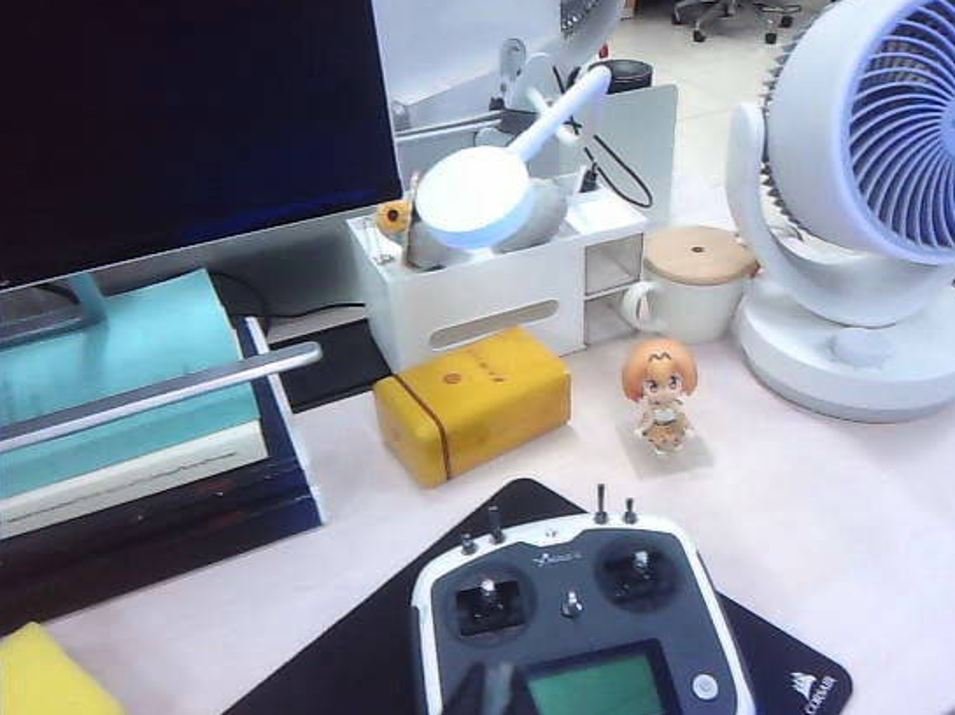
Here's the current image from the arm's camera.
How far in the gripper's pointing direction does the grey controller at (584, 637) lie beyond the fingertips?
9.6in.
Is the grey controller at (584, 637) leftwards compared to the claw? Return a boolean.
False
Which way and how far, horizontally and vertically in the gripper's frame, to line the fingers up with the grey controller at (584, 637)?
Right: 0.5in; down: 10.4in.
